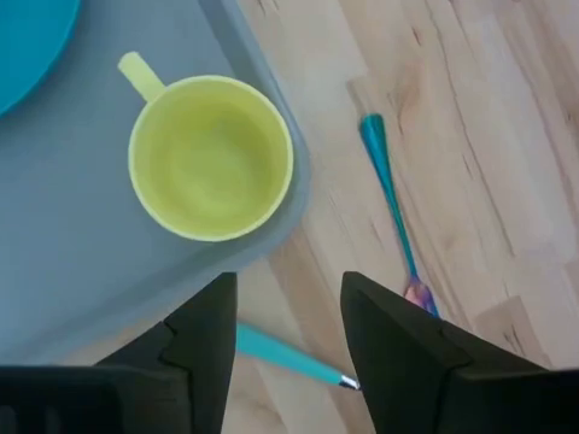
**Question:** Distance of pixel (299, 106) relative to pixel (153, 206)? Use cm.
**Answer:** about 15.0 cm

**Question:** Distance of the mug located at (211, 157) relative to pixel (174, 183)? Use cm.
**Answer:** about 3.4 cm

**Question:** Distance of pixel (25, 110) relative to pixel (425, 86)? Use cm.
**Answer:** about 30.1 cm

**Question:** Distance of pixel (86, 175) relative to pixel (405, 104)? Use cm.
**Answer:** about 25.0 cm

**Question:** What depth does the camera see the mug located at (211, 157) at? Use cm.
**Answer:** about 28.2 cm

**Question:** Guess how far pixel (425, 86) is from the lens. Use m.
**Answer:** about 0.316 m

